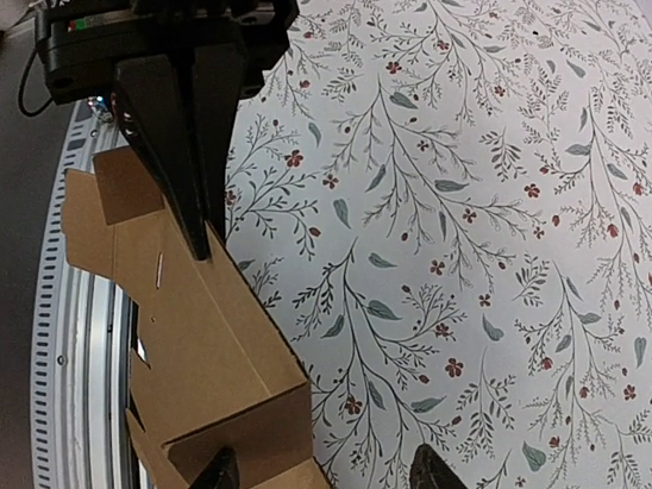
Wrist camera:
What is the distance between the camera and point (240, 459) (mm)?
Close to 97 mm.
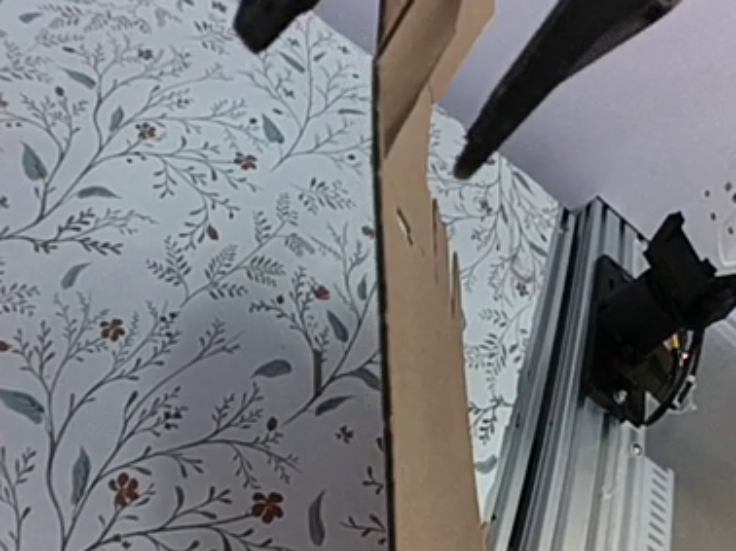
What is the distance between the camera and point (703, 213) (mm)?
Close to 453 mm.
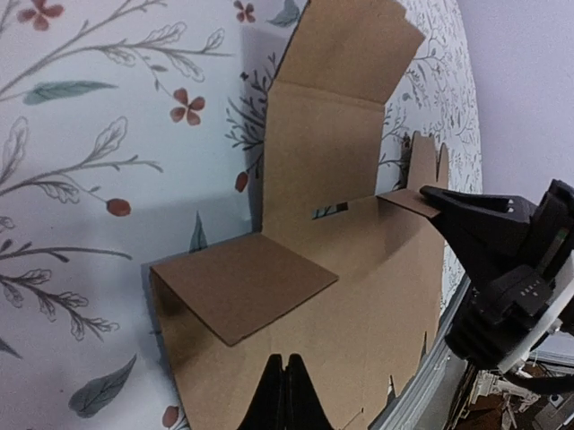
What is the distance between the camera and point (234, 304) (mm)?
Close to 86 mm.
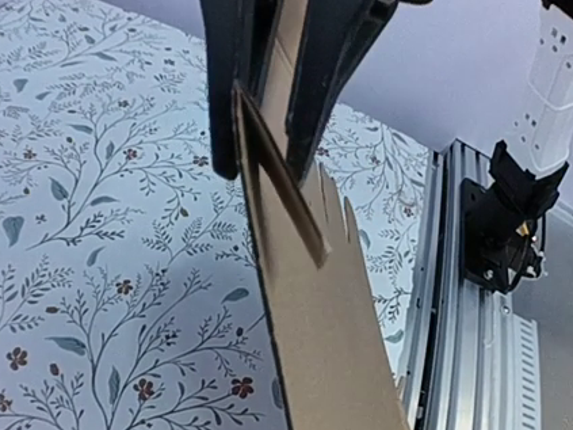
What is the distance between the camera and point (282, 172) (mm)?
Close to 111 mm.
